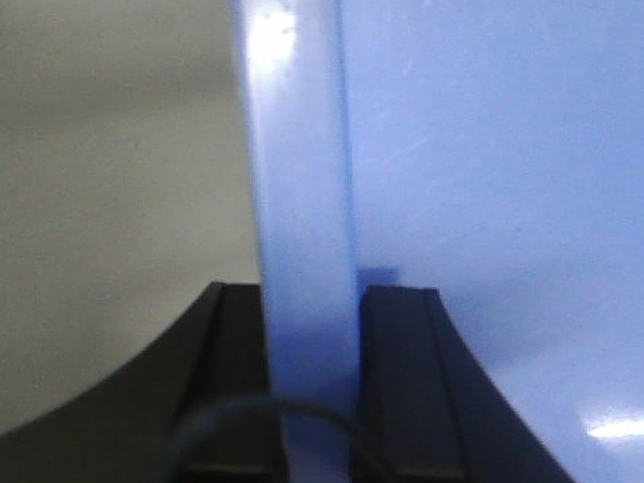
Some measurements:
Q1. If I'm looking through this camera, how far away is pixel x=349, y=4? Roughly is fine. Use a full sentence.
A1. The camera sees pixel x=349, y=4 at a depth of 12 cm.

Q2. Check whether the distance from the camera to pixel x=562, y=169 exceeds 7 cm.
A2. yes

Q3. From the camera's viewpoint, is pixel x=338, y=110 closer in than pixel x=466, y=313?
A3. yes

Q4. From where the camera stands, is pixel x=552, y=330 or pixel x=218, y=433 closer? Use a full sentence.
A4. From the camera's viewpoint, the closer of pixel x=552, y=330 and pixel x=218, y=433 is pixel x=218, y=433.

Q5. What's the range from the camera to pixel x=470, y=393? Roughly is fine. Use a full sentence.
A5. Along the camera's viewing axis, pixel x=470, y=393 is 8 cm out.

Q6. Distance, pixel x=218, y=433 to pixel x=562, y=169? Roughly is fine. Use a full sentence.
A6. The real-world distance between pixel x=218, y=433 and pixel x=562, y=169 is approximately 9 cm.

